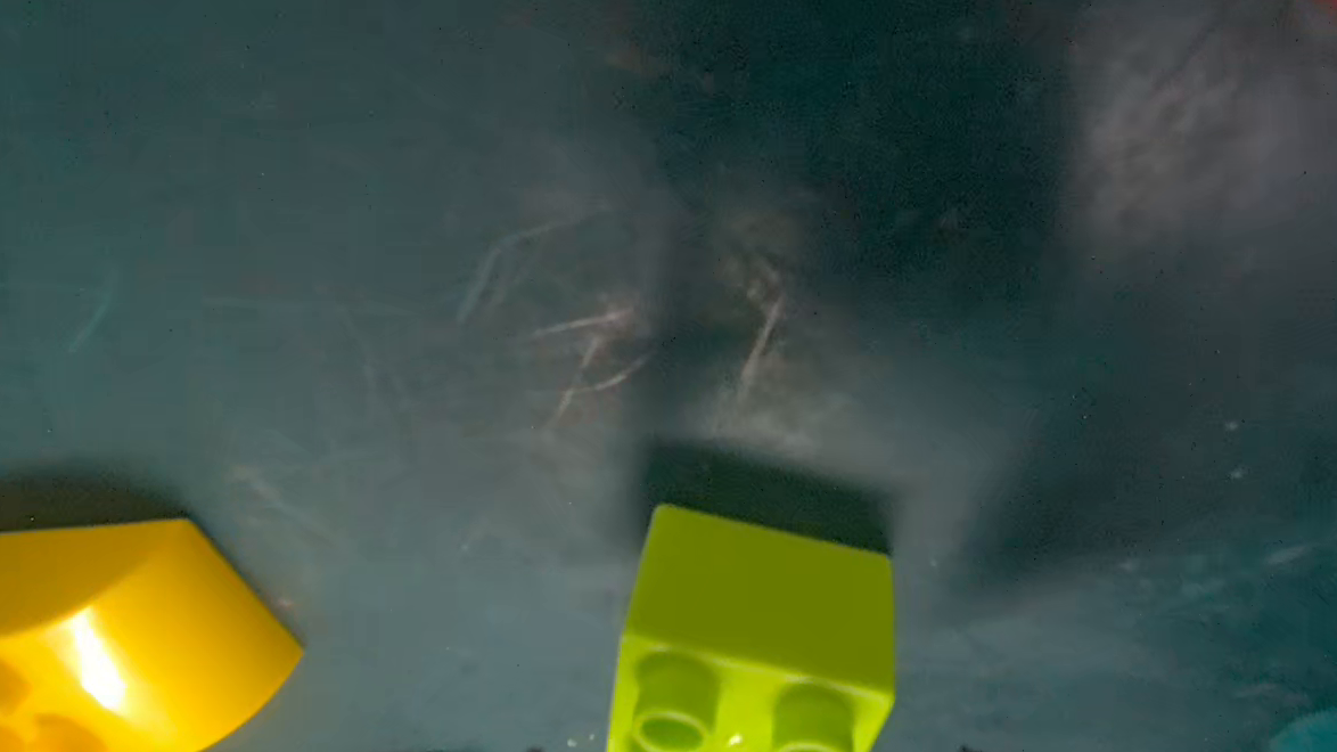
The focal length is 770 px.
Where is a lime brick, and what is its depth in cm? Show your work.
Position in the image: (754, 647)
Endpoints: (620, 654), (886, 716)
Size in pixels = √((886 - 620)² + (716 - 654)²) = 273 px
Real size ≈ 3.0 cm
Depth = focal length · real size / size in pixels = 770 · 3.0 / 273 = 8.5 cm
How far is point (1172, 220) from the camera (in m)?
0.068
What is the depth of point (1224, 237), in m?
0.068
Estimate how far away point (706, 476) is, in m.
0.094
